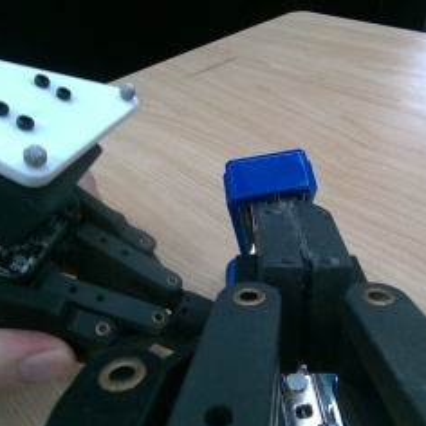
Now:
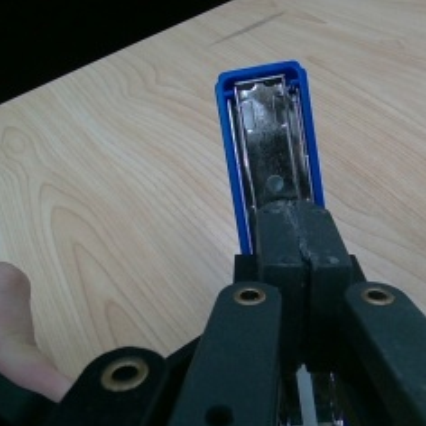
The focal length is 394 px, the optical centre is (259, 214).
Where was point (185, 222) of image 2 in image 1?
[173, 188]
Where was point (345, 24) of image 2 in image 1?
[283, 65]
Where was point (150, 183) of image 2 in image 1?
[144, 167]
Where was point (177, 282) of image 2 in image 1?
[172, 221]
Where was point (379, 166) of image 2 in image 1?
[308, 149]
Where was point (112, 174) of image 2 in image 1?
[113, 163]
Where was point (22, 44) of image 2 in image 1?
hidden
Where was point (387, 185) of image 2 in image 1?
[313, 159]
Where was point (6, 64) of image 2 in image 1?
hidden
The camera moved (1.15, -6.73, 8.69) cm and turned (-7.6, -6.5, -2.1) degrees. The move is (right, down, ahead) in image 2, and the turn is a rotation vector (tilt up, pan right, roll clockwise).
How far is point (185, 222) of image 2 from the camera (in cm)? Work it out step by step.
Same point in image 1: (173, 188)
Lens distortion: small
Corrected for the turn = (173, 188) rotated by (7.6, 6.5, 2.1) degrees = (220, 133)
Shift in y = 133 − 222 = -89 px
Pixels from centre = 133 − 214 = -81 px
Depth = (focal length × move down − pixels from centre × move ahead) ÷ shift = (394 × (-6.73) − (-81) × 8.69) ÷ (-89) = (-2651.62 − (-703.89)) ÷ (-89) = -1947.73 ÷ (-89) = 21.9 cm
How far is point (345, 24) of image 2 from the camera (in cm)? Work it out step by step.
Same point in image 1: (283, 65)
Lens distortion: small
Corrected for the turn = (283, 65) rotated by (7.6, 6.5, 2.1) degrees = (338, 1)
Shift in y = 1 − 24 = -23 px
Pixels from centre = 1 − 214 = -213 px
Depth = (focal length × move down − pixels from centre × move ahead) ÷ shift = (394 × (-6.73) − (-213) × 8.69) ÷ (-23) = (-2651.62 − (-1850.97)) ÷ (-23) = -800.65 ÷ (-23) = 34.8 cm
